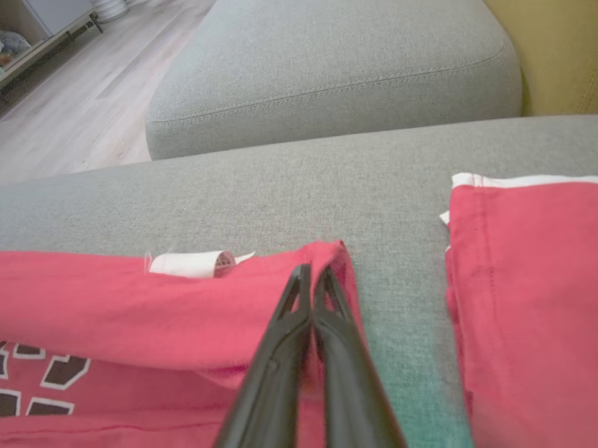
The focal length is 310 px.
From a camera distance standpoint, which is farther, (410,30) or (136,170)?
(410,30)

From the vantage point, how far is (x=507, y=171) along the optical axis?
198mm

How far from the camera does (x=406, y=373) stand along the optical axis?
0.127 m

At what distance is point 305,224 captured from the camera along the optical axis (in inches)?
7.80

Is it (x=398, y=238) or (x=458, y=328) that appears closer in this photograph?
(x=458, y=328)

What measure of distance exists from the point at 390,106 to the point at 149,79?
1558 millimetres

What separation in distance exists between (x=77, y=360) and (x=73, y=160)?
136.4 cm

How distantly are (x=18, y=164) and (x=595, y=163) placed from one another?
72.09 inches

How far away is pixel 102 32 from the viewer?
8.257 ft

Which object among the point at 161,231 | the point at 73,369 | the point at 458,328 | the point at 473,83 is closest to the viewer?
the point at 458,328

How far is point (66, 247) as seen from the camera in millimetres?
241

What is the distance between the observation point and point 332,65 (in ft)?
1.352

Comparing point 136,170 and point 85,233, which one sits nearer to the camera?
point 85,233

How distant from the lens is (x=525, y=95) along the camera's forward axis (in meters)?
0.406

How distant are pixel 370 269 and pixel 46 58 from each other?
124.81 inches

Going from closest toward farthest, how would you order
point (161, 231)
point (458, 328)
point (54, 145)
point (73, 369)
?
point (458, 328) → point (73, 369) → point (161, 231) → point (54, 145)

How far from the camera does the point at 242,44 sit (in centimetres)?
49.1

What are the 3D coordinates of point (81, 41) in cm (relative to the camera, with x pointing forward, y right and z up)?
(250.4, -170.6, 143.3)

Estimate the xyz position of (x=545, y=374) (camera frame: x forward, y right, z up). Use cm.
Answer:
(9.5, 8.3, -5.0)

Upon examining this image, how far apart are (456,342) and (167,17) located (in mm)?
2825

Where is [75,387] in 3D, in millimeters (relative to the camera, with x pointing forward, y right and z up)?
(148, -113, -82)

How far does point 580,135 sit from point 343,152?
6.83 inches

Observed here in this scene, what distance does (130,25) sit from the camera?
2416mm
